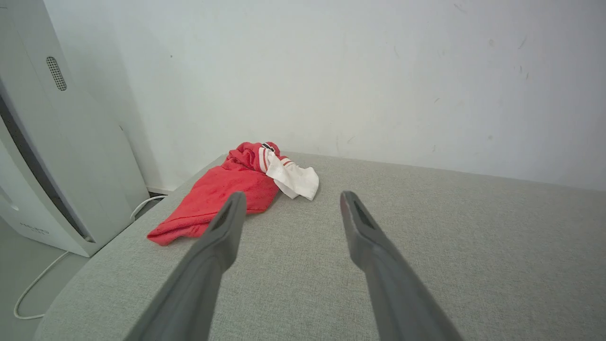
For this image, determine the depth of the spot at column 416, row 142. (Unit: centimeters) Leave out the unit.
65.5

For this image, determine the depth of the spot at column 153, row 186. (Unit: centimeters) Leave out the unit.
108.1

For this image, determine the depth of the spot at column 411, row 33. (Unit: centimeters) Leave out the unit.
53.7

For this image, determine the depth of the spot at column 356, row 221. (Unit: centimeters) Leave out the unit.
8.7

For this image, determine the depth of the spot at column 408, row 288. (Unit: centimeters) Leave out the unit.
6.1

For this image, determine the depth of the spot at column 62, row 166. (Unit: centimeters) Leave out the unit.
66.3

